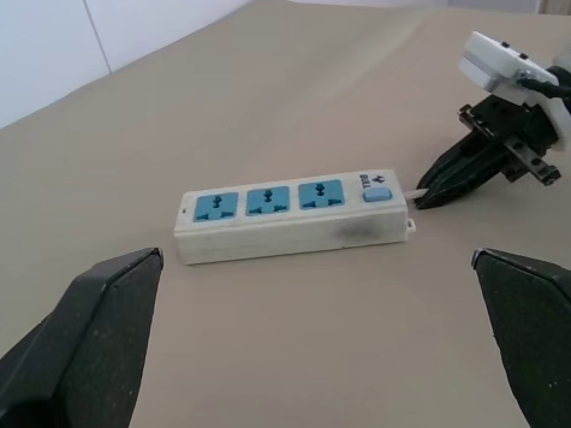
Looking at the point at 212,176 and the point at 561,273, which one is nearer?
the point at 561,273

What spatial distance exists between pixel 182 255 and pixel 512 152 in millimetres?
260

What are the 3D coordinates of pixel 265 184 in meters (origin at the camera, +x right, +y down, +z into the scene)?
(-0.017, -0.023, 0.385)

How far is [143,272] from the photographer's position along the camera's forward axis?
0.289 feet

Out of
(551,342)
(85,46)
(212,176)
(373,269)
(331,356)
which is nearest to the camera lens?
(551,342)

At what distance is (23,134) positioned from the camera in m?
0.647

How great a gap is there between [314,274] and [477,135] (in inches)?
6.64

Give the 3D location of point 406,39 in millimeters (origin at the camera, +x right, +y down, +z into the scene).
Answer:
(181, -262, 718)

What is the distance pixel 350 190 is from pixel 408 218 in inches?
2.12

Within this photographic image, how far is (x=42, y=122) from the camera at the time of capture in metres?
0.669

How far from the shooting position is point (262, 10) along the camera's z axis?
0.949 metres

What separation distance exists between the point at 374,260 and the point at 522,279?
0.890 feet

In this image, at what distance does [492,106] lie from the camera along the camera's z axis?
36.7cm

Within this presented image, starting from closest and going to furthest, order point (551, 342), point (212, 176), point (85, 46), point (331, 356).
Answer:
point (551, 342)
point (331, 356)
point (212, 176)
point (85, 46)

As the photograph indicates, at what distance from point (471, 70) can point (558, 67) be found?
0.059 m

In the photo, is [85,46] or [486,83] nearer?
[486,83]

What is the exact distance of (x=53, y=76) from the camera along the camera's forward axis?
0.713 metres

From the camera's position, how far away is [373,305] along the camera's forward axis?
12.57 inches

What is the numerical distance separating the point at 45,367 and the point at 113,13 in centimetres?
82.5

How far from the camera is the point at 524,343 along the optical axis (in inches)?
3.33

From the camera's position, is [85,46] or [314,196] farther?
[85,46]

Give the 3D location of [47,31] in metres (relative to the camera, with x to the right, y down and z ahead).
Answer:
(-0.351, -0.269, 0.686)

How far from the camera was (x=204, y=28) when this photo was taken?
0.913 metres
